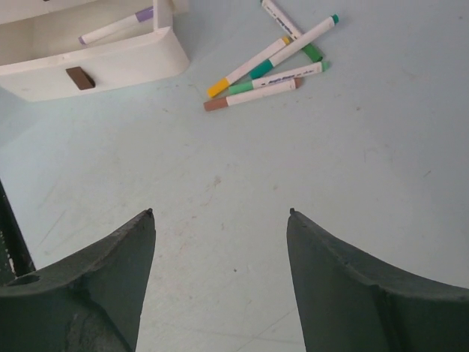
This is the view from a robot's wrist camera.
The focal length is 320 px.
(1) If the camera pans left, will the white marker near (327, 24) drift toward the middle of the frame?
A: yes B: no
Solution: B
(2) If the gripper moved left, as seen from its wrist camera, would that carry it toward the white marker near (327, 24)?
A: no B: yes
Solution: A
